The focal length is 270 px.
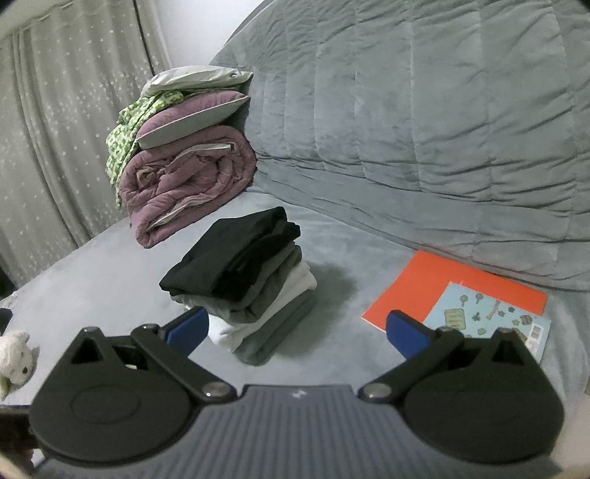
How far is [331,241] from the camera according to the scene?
1.715 feet

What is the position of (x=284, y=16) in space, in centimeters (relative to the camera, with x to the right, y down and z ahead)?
(-3.7, -65.1, 58.5)

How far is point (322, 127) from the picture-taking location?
59.5 cm

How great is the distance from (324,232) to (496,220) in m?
0.33

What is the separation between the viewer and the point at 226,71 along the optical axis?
83.6 cm

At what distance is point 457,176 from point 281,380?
1.256 ft

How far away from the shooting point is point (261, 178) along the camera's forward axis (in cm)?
93.6

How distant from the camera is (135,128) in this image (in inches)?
29.90

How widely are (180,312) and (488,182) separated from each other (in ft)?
1.88

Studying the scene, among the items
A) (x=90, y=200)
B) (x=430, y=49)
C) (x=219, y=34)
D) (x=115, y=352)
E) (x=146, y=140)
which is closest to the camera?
(x=115, y=352)

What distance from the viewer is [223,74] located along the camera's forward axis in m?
0.83

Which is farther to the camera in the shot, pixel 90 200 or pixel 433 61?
pixel 90 200

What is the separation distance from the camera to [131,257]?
0.81 meters

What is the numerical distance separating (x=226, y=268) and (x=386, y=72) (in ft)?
1.41

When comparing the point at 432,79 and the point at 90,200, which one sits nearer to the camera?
the point at 432,79

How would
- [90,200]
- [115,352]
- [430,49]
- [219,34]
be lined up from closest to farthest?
[115,352] < [430,49] < [219,34] < [90,200]

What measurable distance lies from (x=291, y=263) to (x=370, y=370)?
0.554 ft

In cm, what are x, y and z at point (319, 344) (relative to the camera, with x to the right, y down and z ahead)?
(2.9, 13.2, 34.3)

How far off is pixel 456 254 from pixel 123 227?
1.41 metres

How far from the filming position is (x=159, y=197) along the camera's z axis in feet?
2.73

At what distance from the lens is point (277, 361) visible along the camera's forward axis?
13.36 inches

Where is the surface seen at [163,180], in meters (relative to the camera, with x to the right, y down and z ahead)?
(-0.453, -0.214, 0.831)

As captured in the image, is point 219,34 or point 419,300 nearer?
point 419,300
